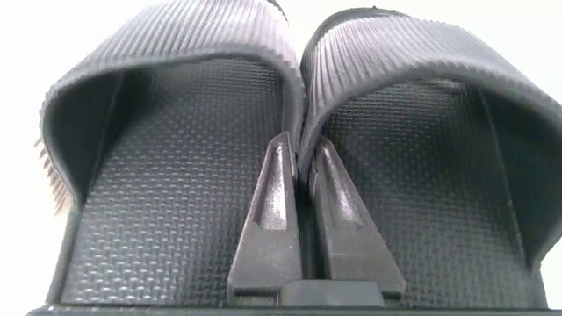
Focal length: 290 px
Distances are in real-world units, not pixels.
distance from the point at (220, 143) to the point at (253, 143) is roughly 14 mm
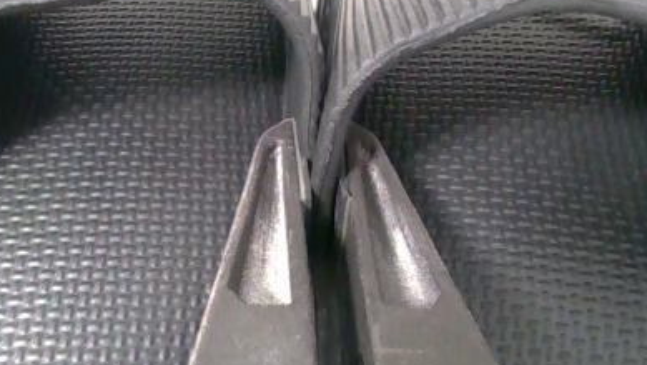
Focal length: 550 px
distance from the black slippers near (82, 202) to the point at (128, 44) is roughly 44 mm
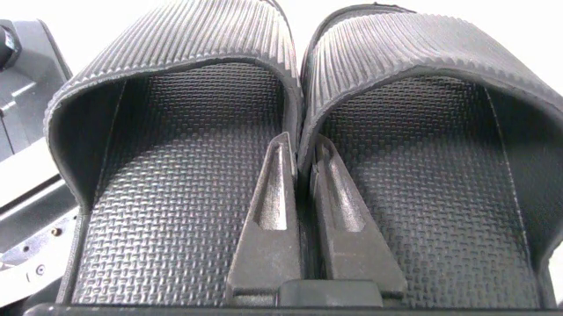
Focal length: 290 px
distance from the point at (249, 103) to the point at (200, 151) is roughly 36 mm
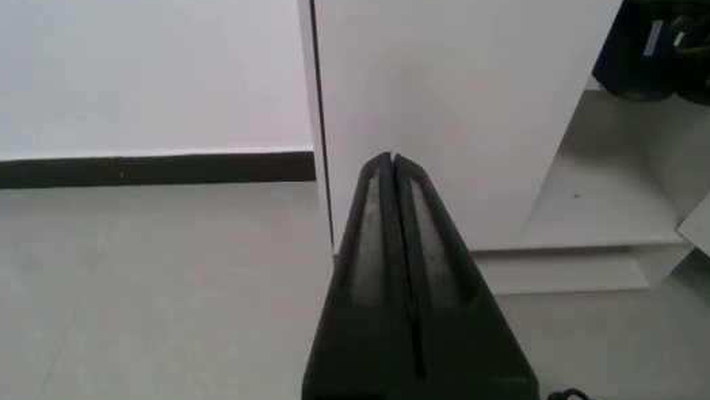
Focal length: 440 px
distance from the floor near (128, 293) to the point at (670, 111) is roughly 792 mm
